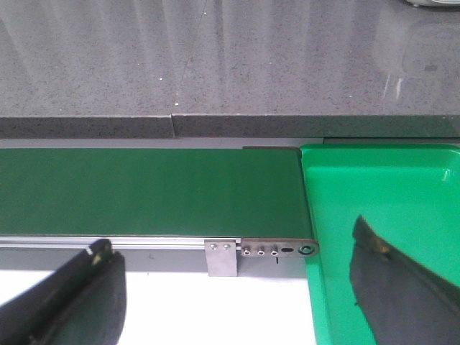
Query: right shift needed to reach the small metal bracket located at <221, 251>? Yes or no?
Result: No.
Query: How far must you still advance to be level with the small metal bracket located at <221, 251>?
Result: I'd say 22.7 cm.
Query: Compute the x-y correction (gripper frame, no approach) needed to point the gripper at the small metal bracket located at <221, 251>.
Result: Move 1.2 cm to the left and 15.1 cm down.
